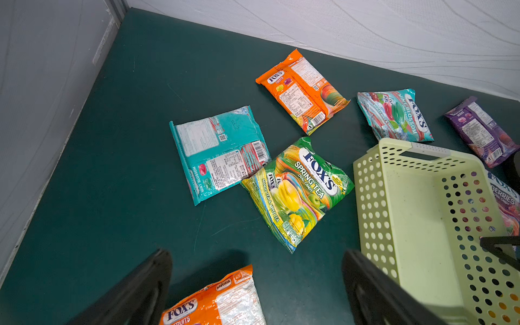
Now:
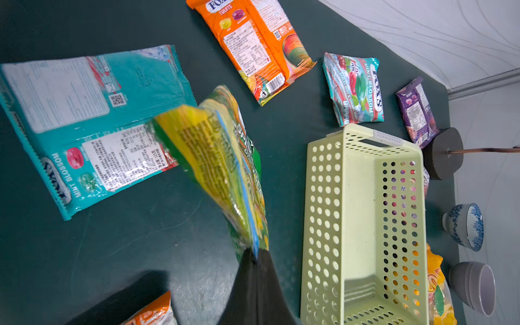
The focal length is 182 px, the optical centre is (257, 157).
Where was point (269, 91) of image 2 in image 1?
[313, 124]
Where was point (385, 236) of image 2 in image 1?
[464, 257]
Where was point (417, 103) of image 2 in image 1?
[474, 120]
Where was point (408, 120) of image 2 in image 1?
[468, 137]
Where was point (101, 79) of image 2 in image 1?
[215, 127]
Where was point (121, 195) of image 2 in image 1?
[221, 196]
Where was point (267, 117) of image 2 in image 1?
[314, 144]
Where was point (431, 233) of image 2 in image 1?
out of view
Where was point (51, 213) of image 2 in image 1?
[187, 203]
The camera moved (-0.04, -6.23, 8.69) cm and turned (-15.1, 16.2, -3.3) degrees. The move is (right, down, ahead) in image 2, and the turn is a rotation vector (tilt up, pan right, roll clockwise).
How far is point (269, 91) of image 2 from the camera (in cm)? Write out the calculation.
Match in image 1: (313, 124)
Lens distortion: small
With the camera's turn undone = (313, 124) rotated by (15.1, -16.2, 3.3) degrees = (265, 75)
Parallax in y = 75 - 91 = -16 px
Pixels from centre = 75 - 157 = -82 px
Depth = (focal length * move down - pixels from centre * move ahead) / parallax = (182 * (-6.23) - (-82) * 8.69) / (-16) = (-1133.86 - (-712.58)) / (-16) = -421.28 / (-16) = 26.3 cm
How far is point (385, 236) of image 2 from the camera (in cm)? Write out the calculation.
Match in image 1: (464, 257)
Lens distortion: small, but non-square pixels can throw off triangulation
Estimated depth: about 35.7 cm
